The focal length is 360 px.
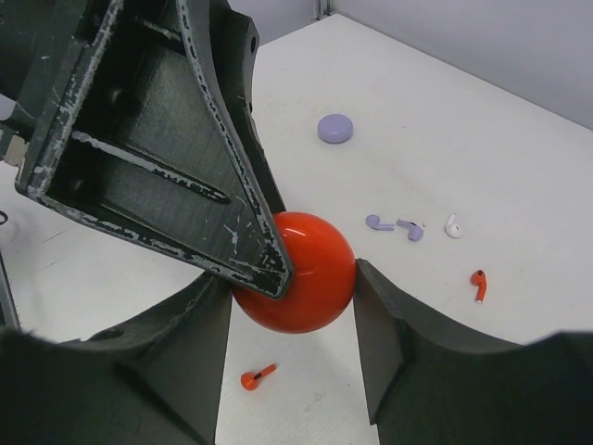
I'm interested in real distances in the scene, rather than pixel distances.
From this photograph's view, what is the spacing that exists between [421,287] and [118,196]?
31.5cm

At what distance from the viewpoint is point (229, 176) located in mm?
117

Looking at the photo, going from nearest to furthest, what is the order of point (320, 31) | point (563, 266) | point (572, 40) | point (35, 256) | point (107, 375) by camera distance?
point (107, 375) < point (563, 266) < point (35, 256) < point (572, 40) < point (320, 31)

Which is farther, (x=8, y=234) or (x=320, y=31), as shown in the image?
(x=320, y=31)

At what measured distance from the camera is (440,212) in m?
0.418

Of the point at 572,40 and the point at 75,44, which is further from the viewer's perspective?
the point at 572,40

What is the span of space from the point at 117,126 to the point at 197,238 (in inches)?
1.75

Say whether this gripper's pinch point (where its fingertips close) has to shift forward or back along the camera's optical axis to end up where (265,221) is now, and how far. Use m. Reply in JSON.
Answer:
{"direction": "back", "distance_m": 0.031}

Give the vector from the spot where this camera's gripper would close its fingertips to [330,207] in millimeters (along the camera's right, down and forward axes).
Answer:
(40, -39, 286)

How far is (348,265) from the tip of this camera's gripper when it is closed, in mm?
27

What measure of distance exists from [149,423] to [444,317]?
0.070 meters

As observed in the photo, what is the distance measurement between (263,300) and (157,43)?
0.092 meters

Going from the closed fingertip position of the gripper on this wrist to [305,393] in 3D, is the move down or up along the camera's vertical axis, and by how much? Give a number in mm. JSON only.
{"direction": "down", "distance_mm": 129}

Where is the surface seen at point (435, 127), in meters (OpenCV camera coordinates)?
(0.194, -0.138, 0.509)

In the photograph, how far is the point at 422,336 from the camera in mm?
74

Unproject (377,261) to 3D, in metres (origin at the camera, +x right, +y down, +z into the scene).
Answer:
(0.085, 0.039, 0.386)

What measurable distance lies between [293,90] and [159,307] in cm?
55.3

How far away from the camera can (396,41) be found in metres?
0.665

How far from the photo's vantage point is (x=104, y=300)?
38.2cm

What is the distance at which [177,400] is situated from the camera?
78 mm

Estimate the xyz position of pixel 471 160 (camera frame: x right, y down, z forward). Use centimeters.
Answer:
(22.5, -8.3, 46.5)

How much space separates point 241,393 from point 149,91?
278 millimetres

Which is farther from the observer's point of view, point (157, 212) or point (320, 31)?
point (320, 31)

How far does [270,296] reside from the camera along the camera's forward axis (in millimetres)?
123

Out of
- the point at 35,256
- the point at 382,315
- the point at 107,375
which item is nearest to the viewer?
the point at 107,375

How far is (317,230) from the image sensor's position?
129 mm

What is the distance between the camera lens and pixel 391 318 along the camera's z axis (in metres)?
0.090
